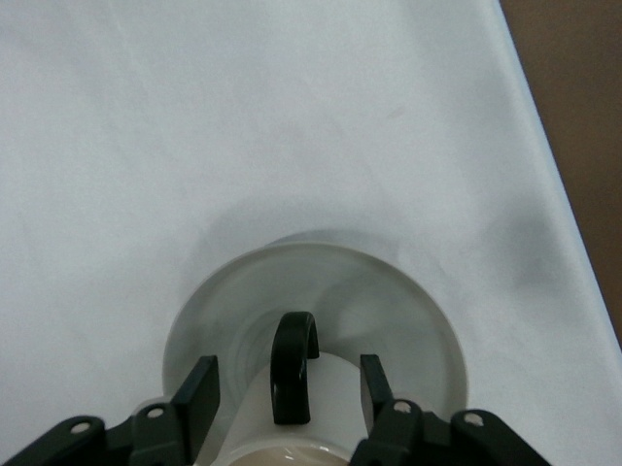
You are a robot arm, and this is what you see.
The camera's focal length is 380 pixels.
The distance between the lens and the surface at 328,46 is 0.213 m.
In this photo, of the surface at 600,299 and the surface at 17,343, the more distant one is the surface at 17,343.
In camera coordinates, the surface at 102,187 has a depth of 0.240 m.
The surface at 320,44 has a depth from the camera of 0.214 m.
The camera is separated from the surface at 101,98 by 0.231 m.
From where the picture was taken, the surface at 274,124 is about 0.223 m away.
